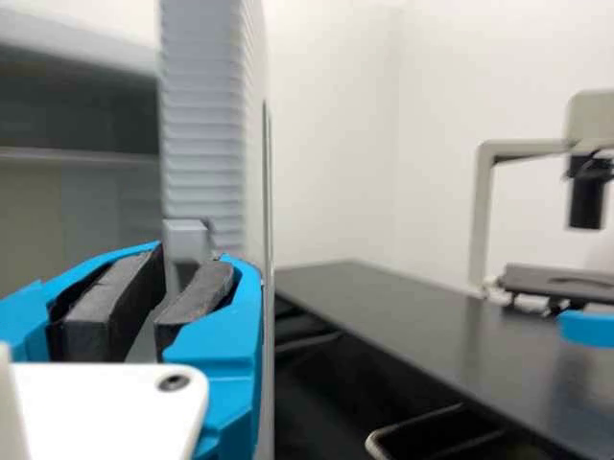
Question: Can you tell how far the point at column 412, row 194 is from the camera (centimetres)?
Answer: about 99.0 cm

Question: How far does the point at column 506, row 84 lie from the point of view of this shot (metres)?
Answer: about 0.790 m

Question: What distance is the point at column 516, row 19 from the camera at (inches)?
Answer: about 30.1 in

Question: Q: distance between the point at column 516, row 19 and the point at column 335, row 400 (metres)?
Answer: about 0.709 m

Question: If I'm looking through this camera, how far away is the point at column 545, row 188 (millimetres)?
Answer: about 738 mm

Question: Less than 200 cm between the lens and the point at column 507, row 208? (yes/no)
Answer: yes

